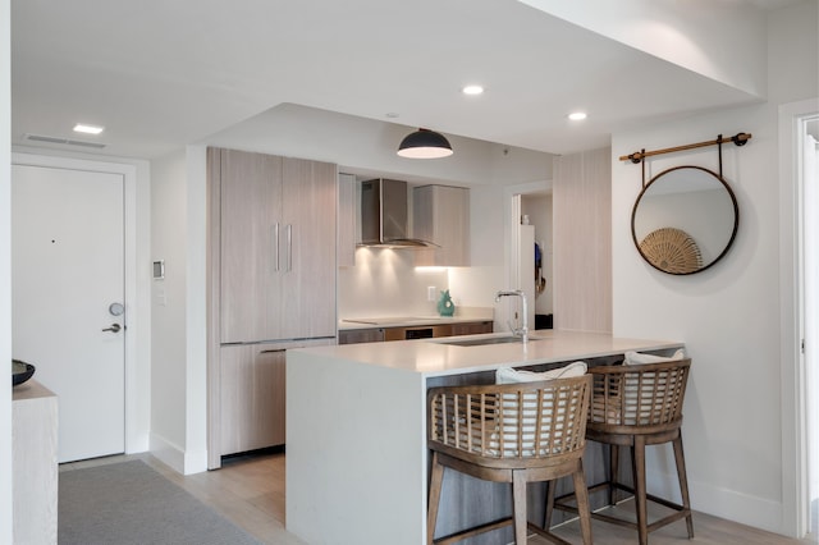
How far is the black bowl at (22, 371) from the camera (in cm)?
227.8
